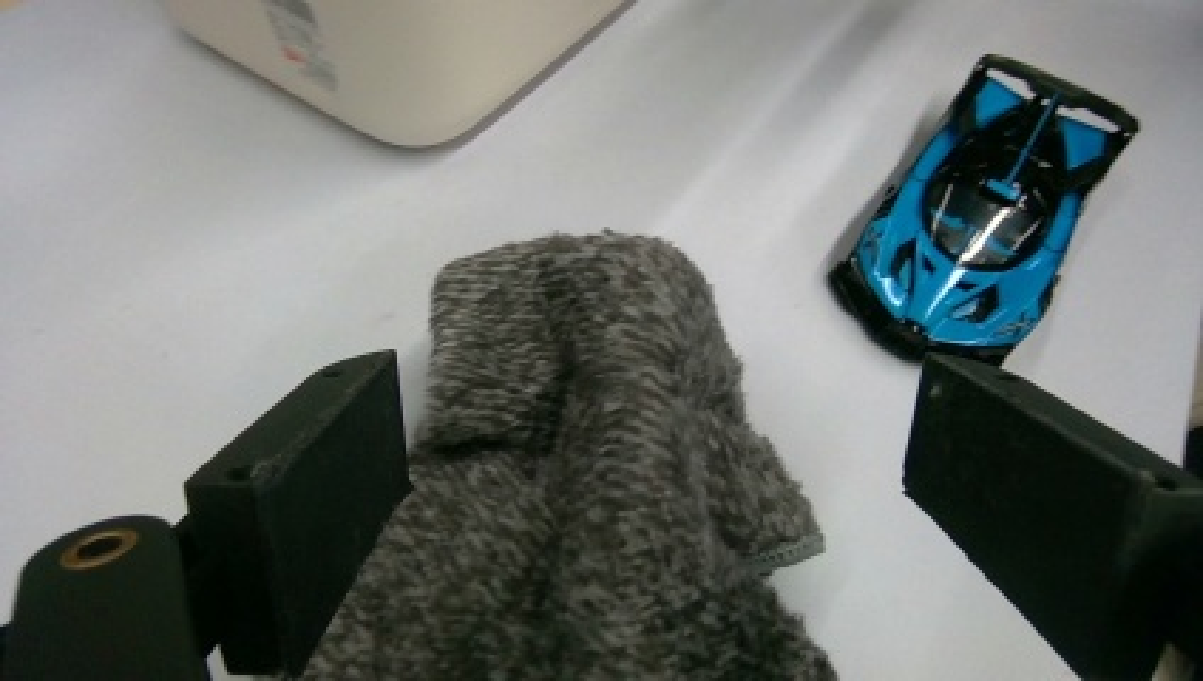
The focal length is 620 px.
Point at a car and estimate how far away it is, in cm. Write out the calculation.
Position in the image: (946, 276)
Opposite edges: (914, 165), (1059, 265)
Size in the image = √((1059 − 914)² + (265 − 165)²) = 176 px
Physical size ≈ 6.3 cm
Depth = focal length × physical size / size in the image = 620 × 6.3 / 176 = 22.2 cm
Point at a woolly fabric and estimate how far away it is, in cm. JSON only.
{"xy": [591, 532], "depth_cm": 10.6}
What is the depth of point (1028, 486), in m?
0.077
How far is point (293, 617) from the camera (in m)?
0.066
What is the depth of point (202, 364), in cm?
20.1
